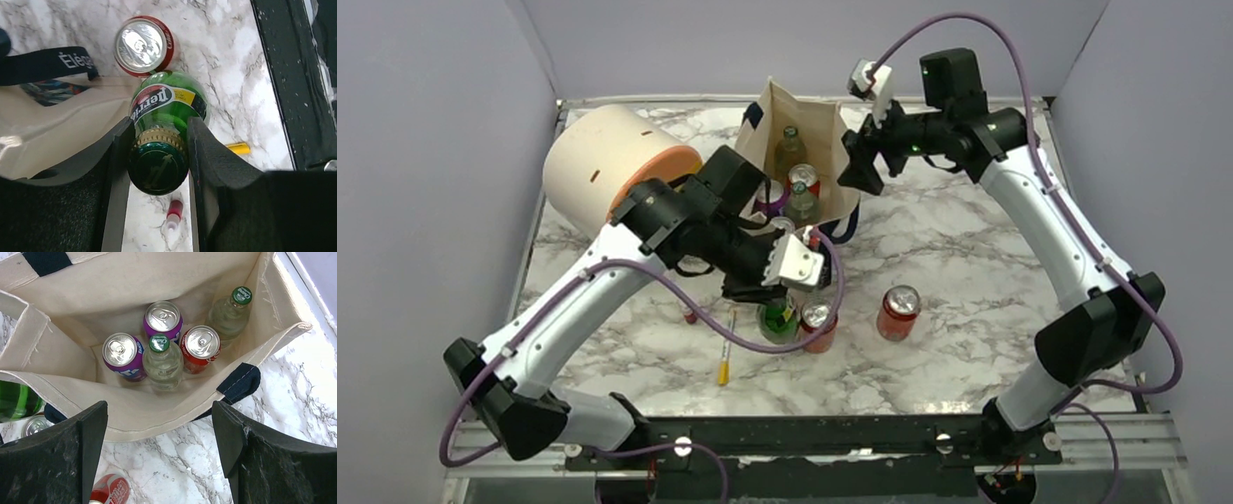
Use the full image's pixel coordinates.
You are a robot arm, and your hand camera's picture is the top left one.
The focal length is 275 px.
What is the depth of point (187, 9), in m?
0.378
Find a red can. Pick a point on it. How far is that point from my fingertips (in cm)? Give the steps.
Where the fingertips would meet: at (161, 123), depth ~ 14.9 cm
Red can: at (145, 45), depth ~ 27.4 cm
Ahead = object depth - fingertip depth = 27.4 - 14.9 = 12.5 cm
Right of the fingertips ~ -2.2 cm
Down from the fingertips ~ -6.2 cm
Total distance = sqrt(ahead**2 + right**2 + down**2) = sqrt(12.5**2 + (-2.2)**2 + (-6.2)**2) = 14.1 cm
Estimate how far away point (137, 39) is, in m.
0.275
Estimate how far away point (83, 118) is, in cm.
25.4
